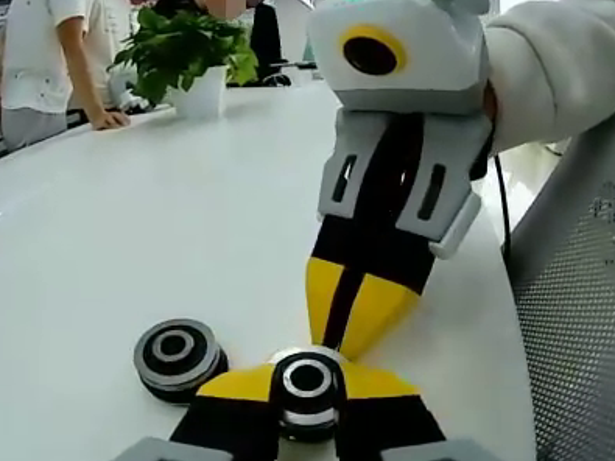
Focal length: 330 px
Tell me how far into the scene the small metal wheel located at <309, 391> sits, measured from the camera. Use centimetres. 11.7
What's the camera depth reading for the spot at <136, 249> in centimetres? 24.0
Give the depth of the spot at <519, 53> relative to the camera. Use centimetres. 15.6
I want to know how far the spot at <335, 111> is from the camera. Use centimetres. 78.2
is the spot at <165, 148> nearer to camera compared to the spot at <450, 61>
Return a boolean. false
Camera-to-spot at <207, 44> range in centimetres? 63.4
